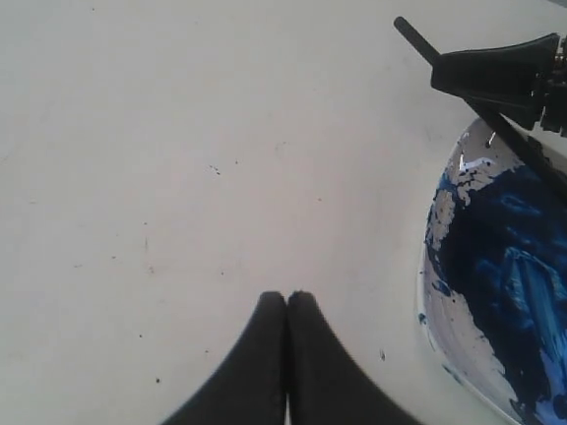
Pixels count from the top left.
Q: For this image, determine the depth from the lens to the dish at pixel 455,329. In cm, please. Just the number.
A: 26.4
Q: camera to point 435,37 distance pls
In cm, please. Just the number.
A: 48.3
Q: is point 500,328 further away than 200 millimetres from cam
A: yes
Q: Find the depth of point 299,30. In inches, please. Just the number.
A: 16.8
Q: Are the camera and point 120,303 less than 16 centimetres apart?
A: no
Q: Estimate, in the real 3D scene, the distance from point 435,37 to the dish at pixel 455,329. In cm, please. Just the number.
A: 32.9
